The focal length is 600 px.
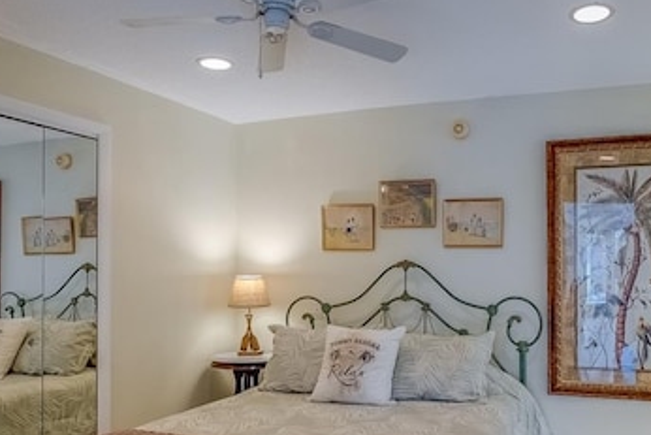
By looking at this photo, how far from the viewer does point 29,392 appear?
3193 mm

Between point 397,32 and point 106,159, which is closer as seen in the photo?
point 397,32

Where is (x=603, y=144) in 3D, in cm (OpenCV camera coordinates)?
(169, -45, 349)

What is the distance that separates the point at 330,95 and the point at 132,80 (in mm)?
1168

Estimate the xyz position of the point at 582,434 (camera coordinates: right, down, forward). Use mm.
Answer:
(1591, 1339, 3459)

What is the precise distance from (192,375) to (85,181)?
1493 mm

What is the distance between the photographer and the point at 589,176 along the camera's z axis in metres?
3.52

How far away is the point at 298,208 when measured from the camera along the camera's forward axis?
4.43 meters

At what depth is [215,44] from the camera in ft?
10.0

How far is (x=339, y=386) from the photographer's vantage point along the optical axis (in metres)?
3.17

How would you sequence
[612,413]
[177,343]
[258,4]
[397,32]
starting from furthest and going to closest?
[177,343]
[612,413]
[397,32]
[258,4]

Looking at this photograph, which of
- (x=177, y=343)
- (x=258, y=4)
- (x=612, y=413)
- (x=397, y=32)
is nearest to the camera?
(x=258, y=4)

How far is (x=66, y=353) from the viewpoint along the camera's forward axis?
339 centimetres

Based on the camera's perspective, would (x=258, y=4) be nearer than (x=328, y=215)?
Yes

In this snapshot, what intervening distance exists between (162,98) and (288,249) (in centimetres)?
132

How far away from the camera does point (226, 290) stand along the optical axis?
4.54 meters

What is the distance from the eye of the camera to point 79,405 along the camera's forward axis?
338cm

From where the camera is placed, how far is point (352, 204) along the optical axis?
4214 mm

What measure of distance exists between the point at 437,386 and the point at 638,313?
131cm

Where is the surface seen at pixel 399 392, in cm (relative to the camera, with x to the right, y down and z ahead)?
(42, 97, 322)

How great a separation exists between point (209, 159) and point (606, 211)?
2719 millimetres

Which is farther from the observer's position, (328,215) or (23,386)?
(328,215)

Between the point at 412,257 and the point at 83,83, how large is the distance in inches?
86.8
